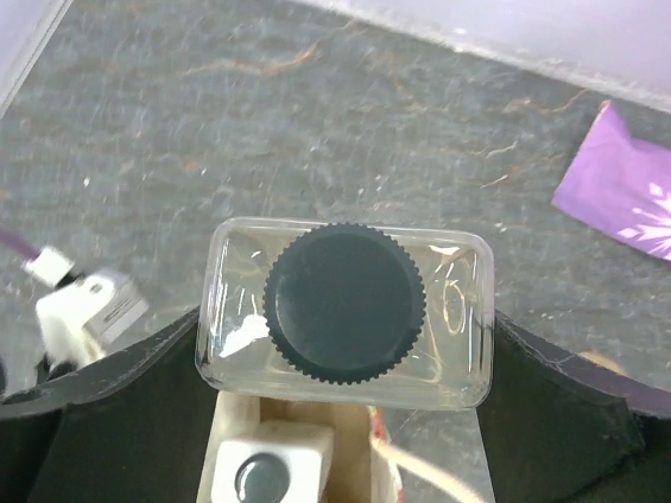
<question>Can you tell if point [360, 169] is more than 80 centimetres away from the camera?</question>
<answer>nope</answer>
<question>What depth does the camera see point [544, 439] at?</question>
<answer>approximately 8.7 centimetres</answer>
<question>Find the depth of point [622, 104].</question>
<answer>approximately 55.2 centimetres</answer>
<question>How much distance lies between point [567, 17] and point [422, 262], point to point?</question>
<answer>approximately 51.1 centimetres</answer>
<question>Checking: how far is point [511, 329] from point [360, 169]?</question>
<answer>approximately 45.2 centimetres</answer>
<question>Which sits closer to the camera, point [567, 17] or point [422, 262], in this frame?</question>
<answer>point [422, 262]</answer>
